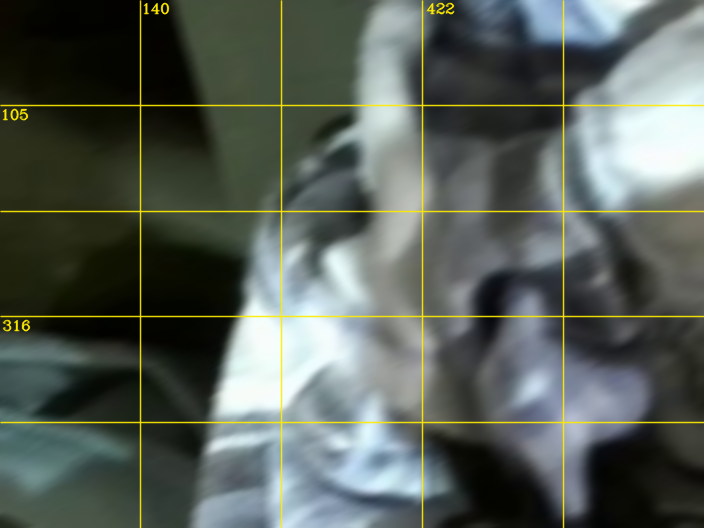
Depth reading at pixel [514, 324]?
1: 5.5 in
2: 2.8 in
1
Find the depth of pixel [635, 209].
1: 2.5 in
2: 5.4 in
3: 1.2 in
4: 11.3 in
2
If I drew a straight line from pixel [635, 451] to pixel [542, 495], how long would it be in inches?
0.5 in
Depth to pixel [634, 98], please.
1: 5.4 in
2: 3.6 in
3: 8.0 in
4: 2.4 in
1
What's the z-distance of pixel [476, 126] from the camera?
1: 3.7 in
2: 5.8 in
2
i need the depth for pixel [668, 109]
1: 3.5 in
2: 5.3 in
2
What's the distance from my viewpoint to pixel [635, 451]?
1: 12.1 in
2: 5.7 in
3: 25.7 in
2
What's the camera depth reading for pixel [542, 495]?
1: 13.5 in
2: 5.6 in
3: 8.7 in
2
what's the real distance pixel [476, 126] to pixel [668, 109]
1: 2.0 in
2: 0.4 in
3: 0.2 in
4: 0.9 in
4
